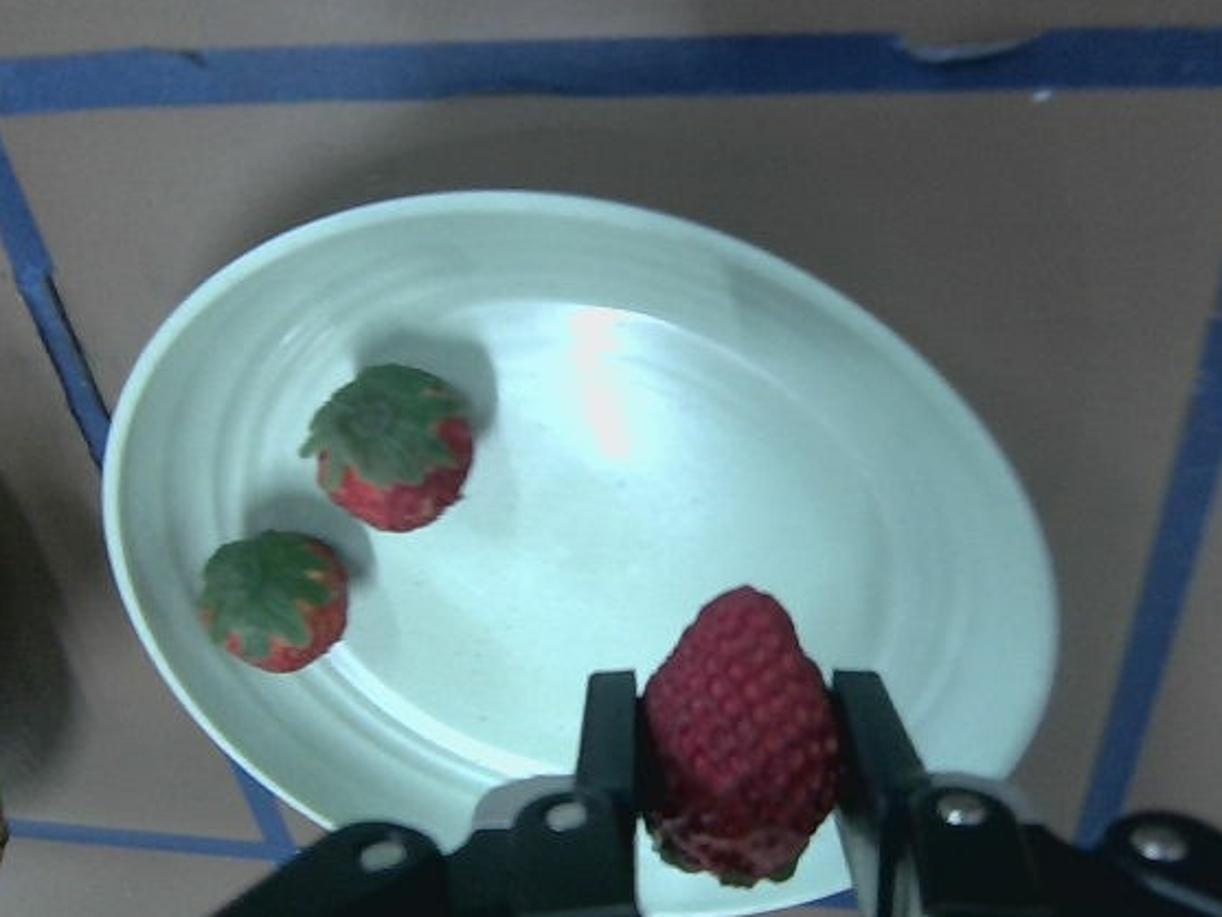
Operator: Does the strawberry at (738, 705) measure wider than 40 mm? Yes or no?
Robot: No.
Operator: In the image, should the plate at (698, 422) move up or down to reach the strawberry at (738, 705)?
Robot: down
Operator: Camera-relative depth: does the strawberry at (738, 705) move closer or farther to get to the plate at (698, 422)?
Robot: farther
